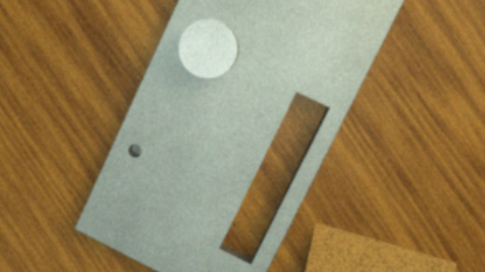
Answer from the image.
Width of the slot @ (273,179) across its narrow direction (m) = 0.018 metres
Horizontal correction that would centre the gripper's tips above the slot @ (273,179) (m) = 0.017 metres
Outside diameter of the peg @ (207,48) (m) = 0.027 metres
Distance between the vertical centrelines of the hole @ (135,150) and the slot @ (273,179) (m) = 0.070 metres
